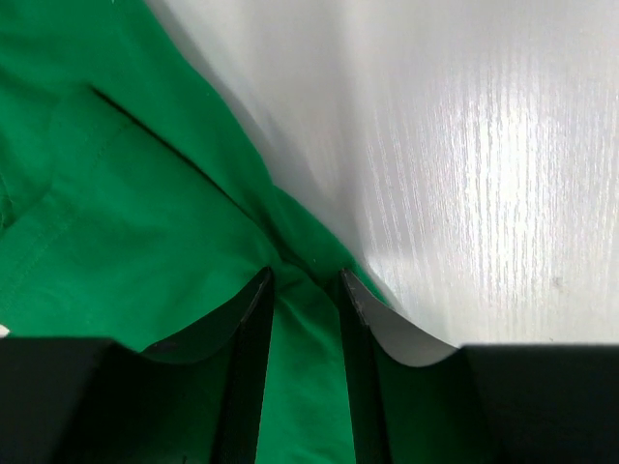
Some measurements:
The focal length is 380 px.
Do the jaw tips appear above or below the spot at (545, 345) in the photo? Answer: Above
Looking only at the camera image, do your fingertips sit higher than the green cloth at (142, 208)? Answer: No
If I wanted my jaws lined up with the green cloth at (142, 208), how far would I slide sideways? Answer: 2.6 inches left
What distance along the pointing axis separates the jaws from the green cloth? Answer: About 0.9 inches
